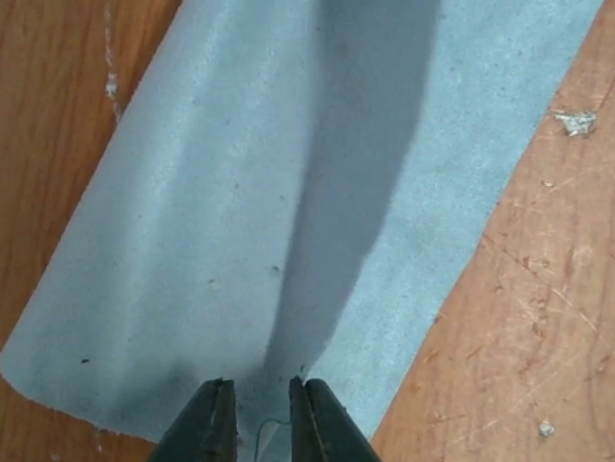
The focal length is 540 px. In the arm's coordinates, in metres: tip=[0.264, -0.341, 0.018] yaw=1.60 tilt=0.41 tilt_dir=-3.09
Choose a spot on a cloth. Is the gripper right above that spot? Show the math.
Cloth: pixel (351, 81)
Where the gripper would land: (263, 402)
Offset right in the picture ~ 0.016 m
Offset up in the picture ~ 0.060 m
Picture right, in the arm's axes = (cos(yaw), sin(yaw)) = (cos(1.60), sin(1.60)) = (-0.029, 1.000)
Picture up, in the arm's axes = (-sin(yaw), cos(yaw)) = (-1.000, -0.029)
Move = offset right * picture right + offset up * picture up = 0.016 * (-0.029, 1.000) + 0.060 * (-1.000, -0.029) = (-0.060, 0.014) m
New position = tip + move = (0.264, -0.341) + (-0.060, 0.014) = (0.204, -0.327) m
Distance to move = sqrt((-0.060)**2 + 0.014**2) = 0.062 m
Lined up (within 0.02 m)? 0.062 >= 0.02, so no
